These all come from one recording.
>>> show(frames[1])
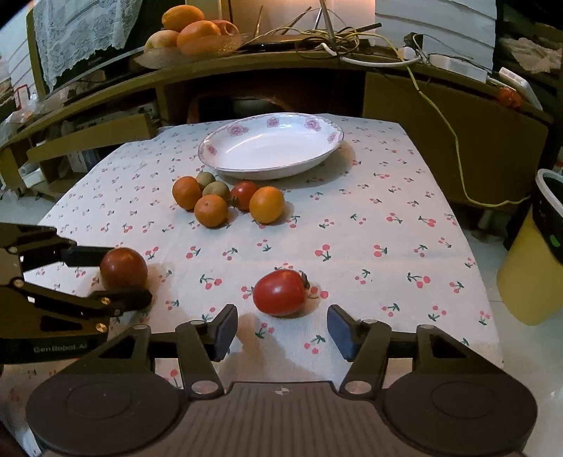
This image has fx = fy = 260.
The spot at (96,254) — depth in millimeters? 174 mm
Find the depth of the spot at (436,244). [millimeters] 196 mm
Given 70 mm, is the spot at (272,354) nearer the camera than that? no
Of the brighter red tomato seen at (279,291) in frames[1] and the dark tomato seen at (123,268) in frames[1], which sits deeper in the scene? the dark tomato
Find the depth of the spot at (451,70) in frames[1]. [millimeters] 370 mm
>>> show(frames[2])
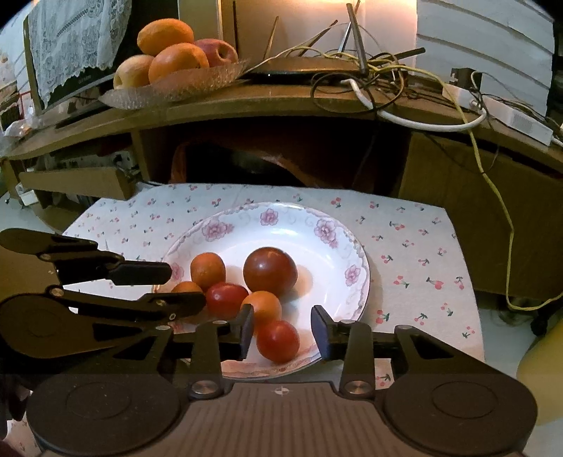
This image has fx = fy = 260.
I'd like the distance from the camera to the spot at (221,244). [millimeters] 259 mm
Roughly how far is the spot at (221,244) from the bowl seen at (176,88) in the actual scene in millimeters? 206 mm
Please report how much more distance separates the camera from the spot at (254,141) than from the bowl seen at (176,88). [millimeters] 111 mm
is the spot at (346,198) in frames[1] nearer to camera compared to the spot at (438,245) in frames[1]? no
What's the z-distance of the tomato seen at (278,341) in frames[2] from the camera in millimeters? 155 mm
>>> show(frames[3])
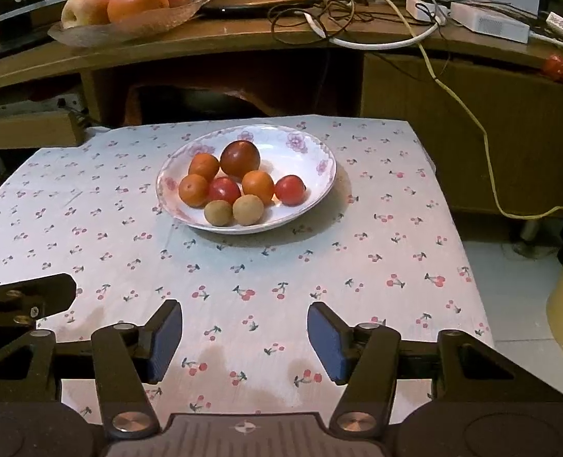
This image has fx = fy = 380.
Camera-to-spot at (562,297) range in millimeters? 519 mm
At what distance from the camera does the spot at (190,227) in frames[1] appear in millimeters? 243 mm
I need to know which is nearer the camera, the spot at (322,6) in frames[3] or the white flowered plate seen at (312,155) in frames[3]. the white flowered plate seen at (312,155) in frames[3]
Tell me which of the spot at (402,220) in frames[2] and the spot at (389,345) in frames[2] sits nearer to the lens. the spot at (389,345) in frames[2]
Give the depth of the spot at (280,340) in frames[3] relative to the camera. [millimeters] 266 mm
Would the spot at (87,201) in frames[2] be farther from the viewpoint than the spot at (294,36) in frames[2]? yes
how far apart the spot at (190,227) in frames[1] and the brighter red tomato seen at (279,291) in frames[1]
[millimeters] 143 mm
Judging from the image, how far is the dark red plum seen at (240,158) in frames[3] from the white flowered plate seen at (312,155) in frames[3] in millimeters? 78 mm
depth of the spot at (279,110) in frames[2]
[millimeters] 268 mm
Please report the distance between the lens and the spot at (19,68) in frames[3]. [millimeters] 453 mm
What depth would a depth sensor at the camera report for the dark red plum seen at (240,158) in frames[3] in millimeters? 382 mm
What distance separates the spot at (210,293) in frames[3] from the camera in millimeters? 303 mm
